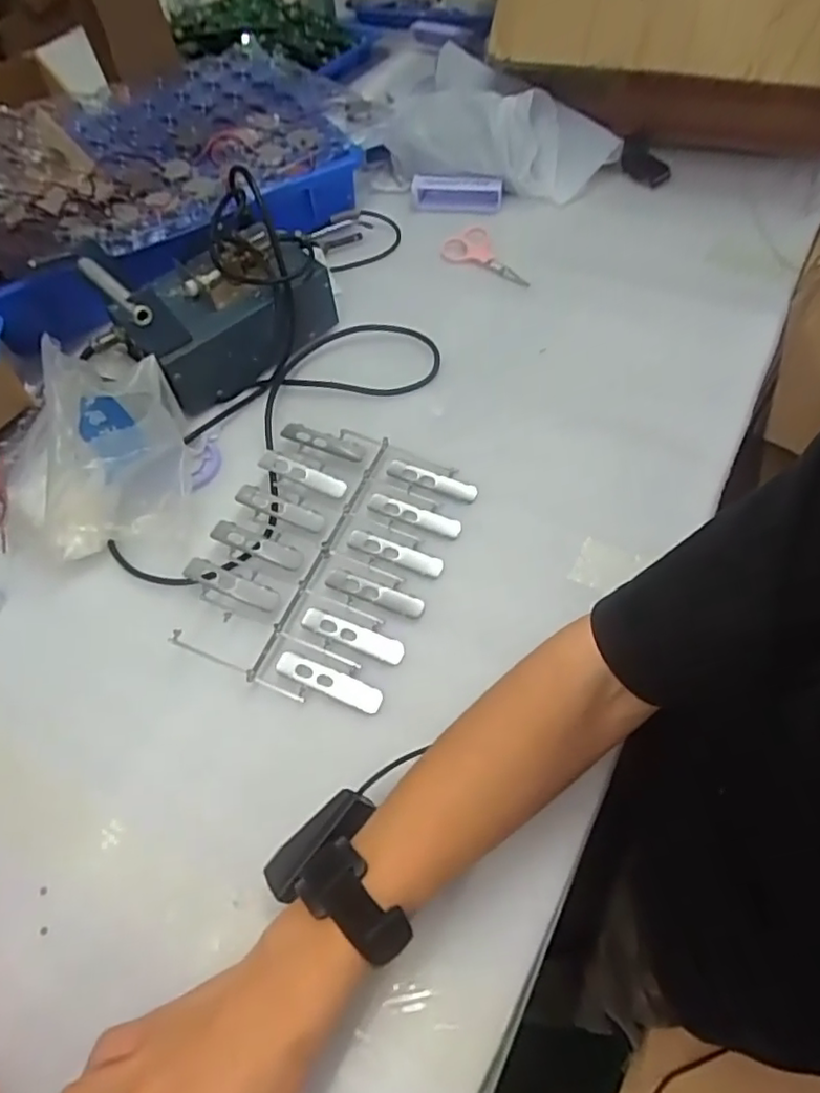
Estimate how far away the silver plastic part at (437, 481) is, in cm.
54.7
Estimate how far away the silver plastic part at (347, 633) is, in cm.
47.4
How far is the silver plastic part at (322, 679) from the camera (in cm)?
45.7
